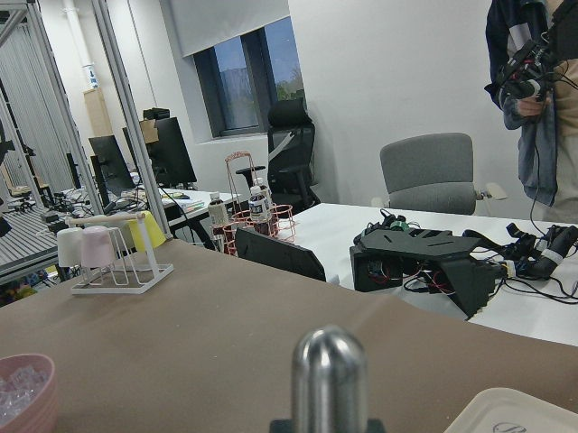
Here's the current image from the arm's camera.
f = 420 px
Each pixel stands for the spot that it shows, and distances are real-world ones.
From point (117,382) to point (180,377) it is 4.1 inches.
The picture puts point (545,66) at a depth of 41.7 inches.
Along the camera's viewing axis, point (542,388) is 18.9 inches out.
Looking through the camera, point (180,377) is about 25.0 inches away.
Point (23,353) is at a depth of 31.7 inches.
